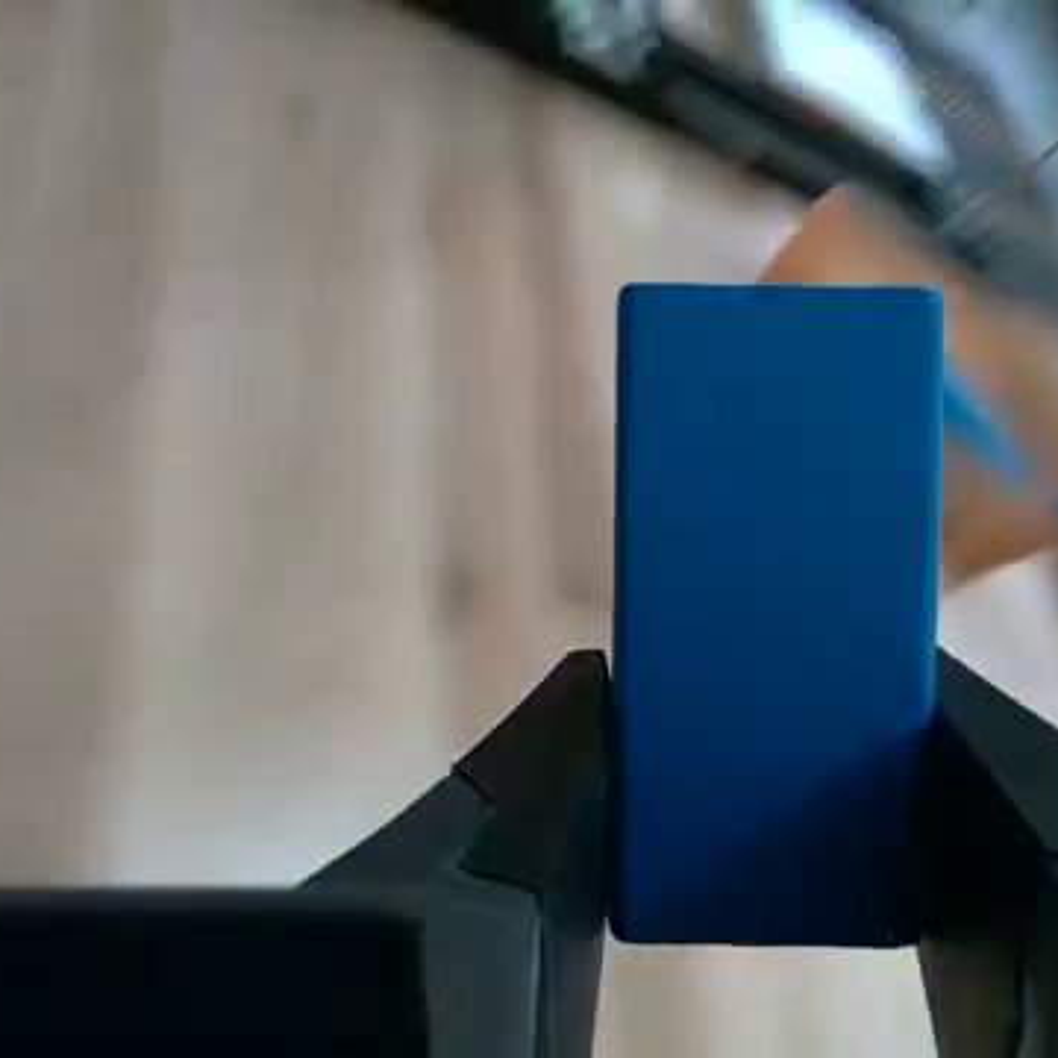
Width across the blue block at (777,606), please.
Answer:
It's about 1.2 inches across.
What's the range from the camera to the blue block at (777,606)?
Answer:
It's roughly 3.4 inches from the lens.
